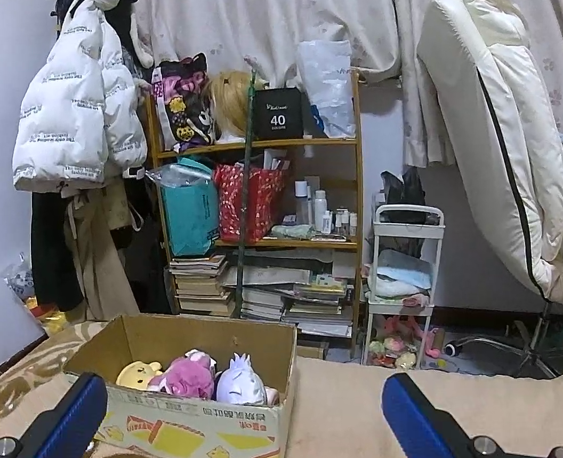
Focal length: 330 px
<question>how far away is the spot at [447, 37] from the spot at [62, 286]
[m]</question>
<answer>1.402 m</answer>
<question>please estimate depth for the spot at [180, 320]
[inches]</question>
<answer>15.5 in</answer>
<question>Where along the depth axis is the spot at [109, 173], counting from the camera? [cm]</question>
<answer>98.0 cm</answer>
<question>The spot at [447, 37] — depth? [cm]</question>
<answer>60.7 cm</answer>
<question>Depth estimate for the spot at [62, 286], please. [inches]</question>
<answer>38.8 in</answer>
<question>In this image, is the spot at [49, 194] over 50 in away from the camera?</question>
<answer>no</answer>
